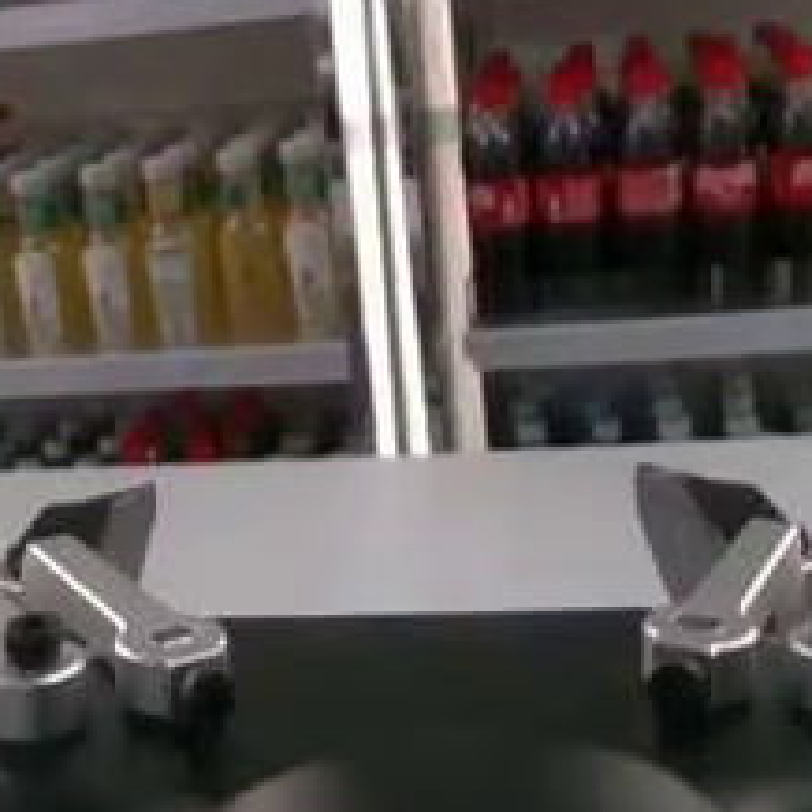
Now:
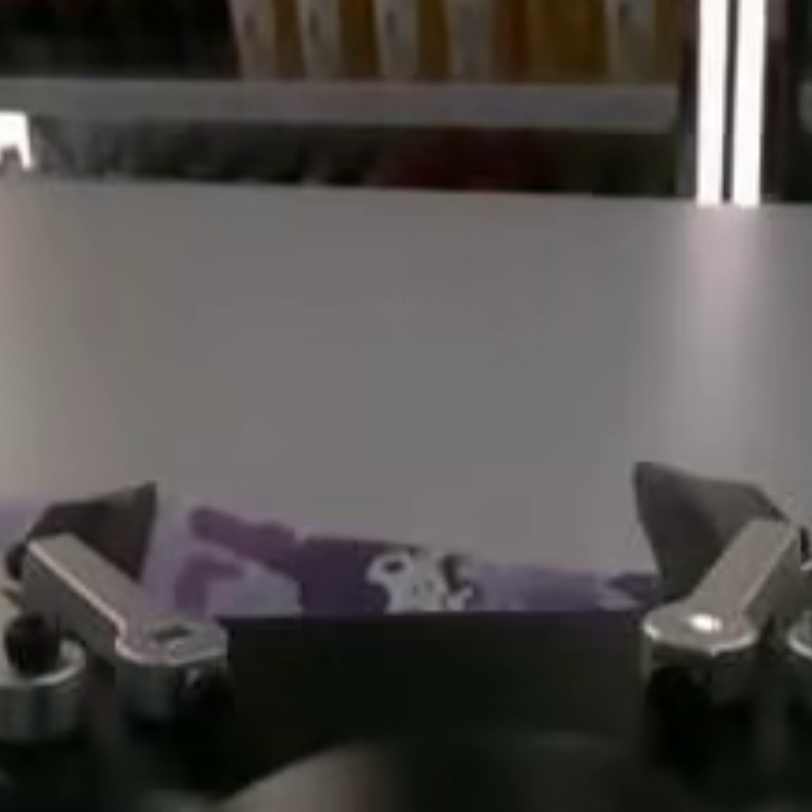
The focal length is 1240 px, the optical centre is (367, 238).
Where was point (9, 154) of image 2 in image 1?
out of view
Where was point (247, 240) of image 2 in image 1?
out of view
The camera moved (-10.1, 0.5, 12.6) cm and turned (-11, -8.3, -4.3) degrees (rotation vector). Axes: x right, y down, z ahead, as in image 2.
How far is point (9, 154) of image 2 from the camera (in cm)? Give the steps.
Match in image 1: out of view, so can't triangulate
Depth ≈ 155.8 cm
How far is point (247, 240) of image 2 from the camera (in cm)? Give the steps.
Match in image 1: out of view, so can't triangulate
Depth ≈ 58.8 cm
